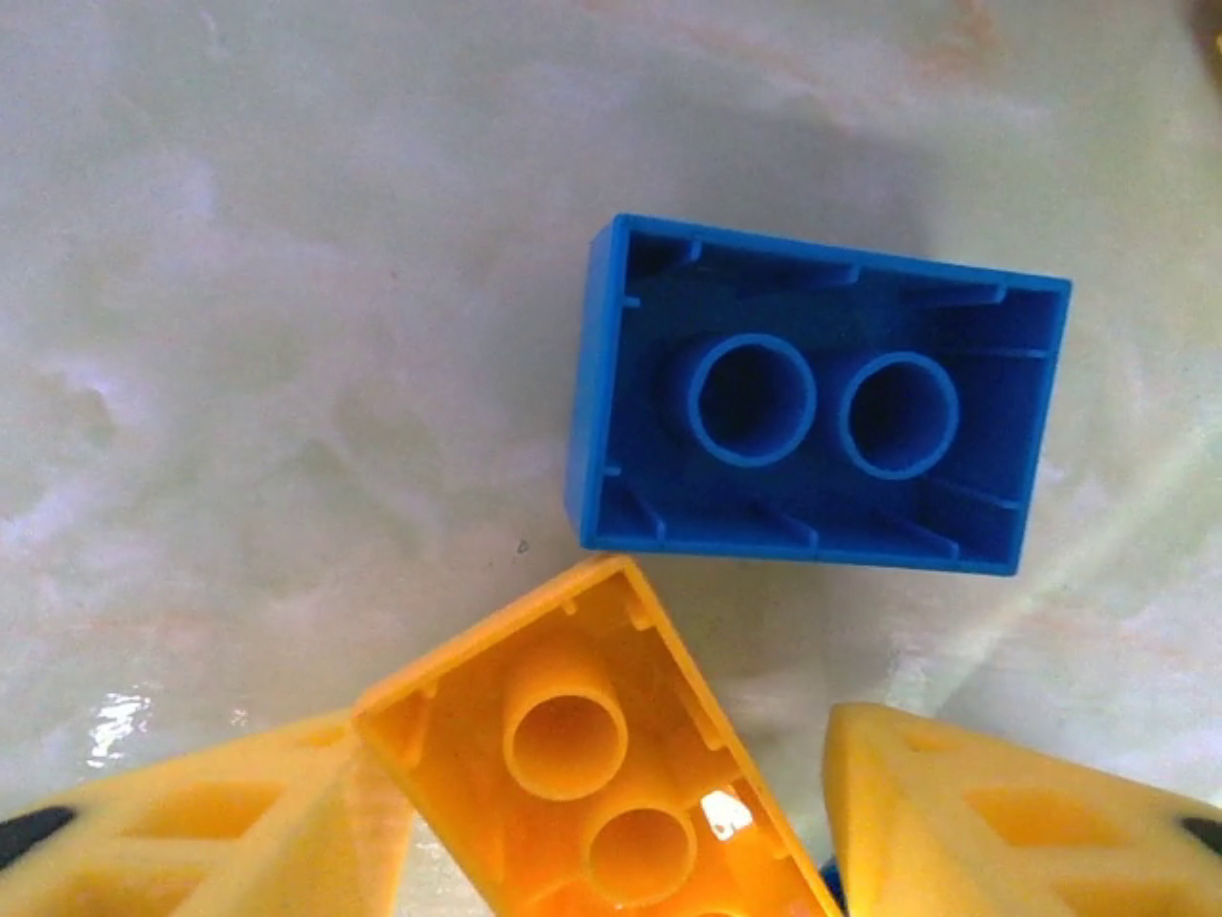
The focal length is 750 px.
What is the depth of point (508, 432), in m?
0.093
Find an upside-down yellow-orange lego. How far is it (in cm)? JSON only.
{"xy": [592, 747], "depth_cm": 8.2}
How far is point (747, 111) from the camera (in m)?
0.091
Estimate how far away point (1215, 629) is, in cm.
11.4
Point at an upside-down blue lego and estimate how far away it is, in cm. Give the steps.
Location: (821, 421)
Opposite edges: (788, 558), (834, 248)
Size in pixels = √((834 - 788)² + (558 - 248)²) = 313 px
True size ≈ 3.1 cm
Distance = focal length · true size / size in pixels = 750 · 3.1 / 313 = 7.4 cm
